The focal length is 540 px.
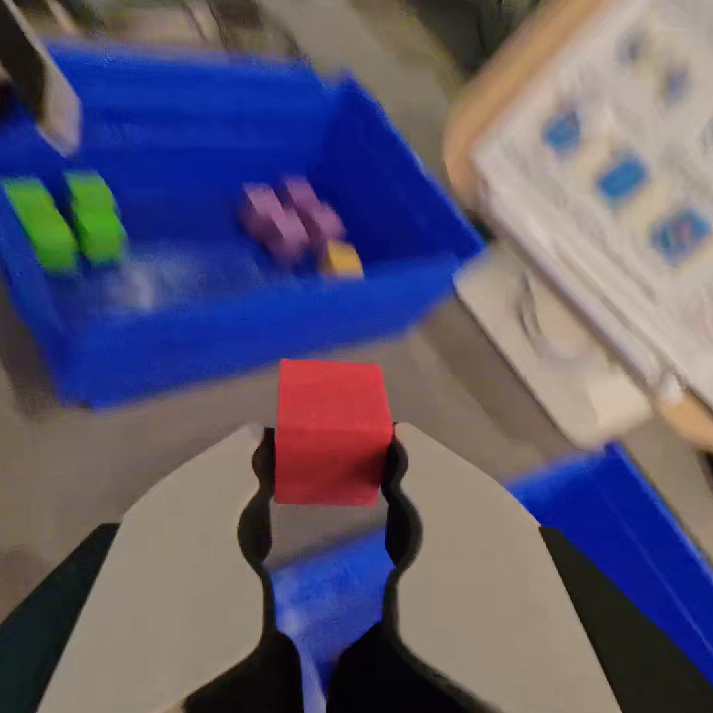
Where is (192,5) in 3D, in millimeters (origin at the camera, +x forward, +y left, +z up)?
(731, 198, 397)

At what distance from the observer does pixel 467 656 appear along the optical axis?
65mm

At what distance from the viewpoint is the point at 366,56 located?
868mm

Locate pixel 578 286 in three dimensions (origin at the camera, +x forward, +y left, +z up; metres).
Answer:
(0.411, -0.156, 0.042)

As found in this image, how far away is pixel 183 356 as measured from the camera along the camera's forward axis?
1.053 ft

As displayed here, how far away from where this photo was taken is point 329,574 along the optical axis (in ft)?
0.75

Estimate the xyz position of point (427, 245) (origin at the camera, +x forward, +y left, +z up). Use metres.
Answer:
(0.454, -0.054, 0.079)

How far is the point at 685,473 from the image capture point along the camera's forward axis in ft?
1.69

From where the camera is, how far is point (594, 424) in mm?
502

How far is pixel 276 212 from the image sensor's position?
1.561 ft

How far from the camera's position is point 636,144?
16.80 inches

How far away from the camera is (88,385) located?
296mm
